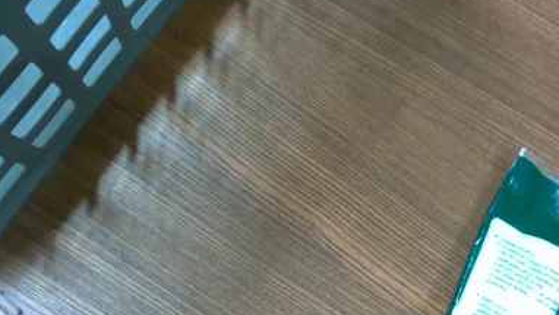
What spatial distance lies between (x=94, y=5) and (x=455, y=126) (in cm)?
20.7

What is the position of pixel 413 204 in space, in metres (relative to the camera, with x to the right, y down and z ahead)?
(0.078, 0.027, 0.273)

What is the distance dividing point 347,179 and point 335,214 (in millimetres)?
22

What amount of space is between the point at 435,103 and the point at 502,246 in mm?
94

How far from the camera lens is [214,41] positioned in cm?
29.7

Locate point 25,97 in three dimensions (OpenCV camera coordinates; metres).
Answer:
(-0.100, -0.023, 0.192)

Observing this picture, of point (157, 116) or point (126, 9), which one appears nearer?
point (126, 9)

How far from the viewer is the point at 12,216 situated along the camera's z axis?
0.826 feet

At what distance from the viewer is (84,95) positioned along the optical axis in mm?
238

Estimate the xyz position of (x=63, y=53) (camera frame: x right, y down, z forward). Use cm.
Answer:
(-8.8, -4.2, 19.9)

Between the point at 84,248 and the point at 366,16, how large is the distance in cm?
21.8

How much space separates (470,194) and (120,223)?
0.663 feet

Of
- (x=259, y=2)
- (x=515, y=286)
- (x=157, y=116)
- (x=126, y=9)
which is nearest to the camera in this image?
(x=126, y=9)

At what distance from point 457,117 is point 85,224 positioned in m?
0.226

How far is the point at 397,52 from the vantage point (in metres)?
0.298

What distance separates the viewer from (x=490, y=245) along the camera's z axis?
257 mm

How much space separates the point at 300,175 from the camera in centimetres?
27.7

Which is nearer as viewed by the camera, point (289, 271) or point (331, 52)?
point (289, 271)

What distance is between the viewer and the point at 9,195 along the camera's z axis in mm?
229

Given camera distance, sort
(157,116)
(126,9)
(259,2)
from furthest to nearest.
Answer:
(259,2) > (157,116) > (126,9)

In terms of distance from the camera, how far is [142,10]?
241 millimetres

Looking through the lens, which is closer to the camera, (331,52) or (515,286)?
(515,286)

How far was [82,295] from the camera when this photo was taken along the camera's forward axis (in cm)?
25.8
